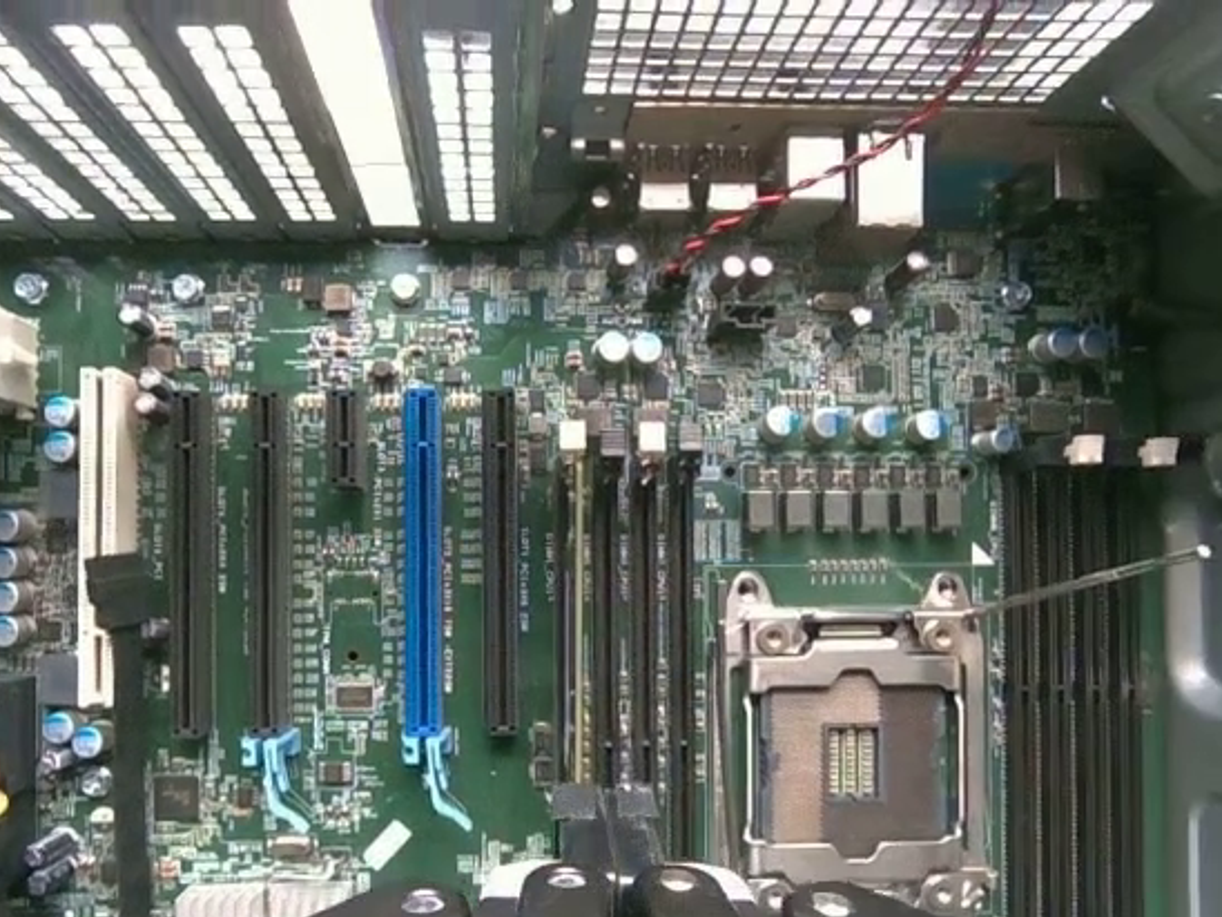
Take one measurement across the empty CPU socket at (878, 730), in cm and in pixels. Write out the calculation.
True span ≈ 6.8 cm
Opposite edges: (742, 733), (983, 728)
Span in the image = √((983 - 742)² + (733 - 728)²) = 241 px
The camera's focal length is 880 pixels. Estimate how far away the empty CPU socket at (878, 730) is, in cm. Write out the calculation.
Depth = focal length × true span / span in the image = 880 × 6.8 / 241 = 24.8 cm
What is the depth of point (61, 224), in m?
0.22
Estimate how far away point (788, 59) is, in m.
0.19
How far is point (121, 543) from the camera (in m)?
0.22
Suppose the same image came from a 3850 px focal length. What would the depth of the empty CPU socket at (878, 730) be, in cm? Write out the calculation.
Depth = focal length × true span / span in the image = 3850 × 6.8 / 241 = 108.6 cm
